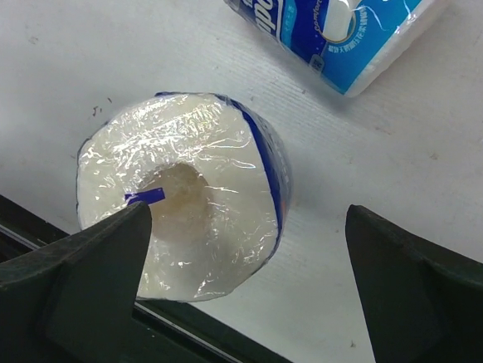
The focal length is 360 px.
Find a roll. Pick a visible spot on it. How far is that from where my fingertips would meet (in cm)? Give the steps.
Where the fingertips would meet: pixel (246, 209), depth ≈ 14.9 cm
Roll: pixel (187, 154), depth ≈ 17.1 cm
Forward = object depth - fingertip depth = 17.1 - 14.9 = 2.2 cm
Right of the fingertips ≈ -2.8 cm
Down from the fingertips ≈ -2.4 cm
Distance = sqrt(forward^2 + right^2 + down^2) = sqrt(2.2^2 + (-2.8)^2 + (-2.4)^2) = 4.3 cm
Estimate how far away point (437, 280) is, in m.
0.075
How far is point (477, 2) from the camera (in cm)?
24.7
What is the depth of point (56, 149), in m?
0.309
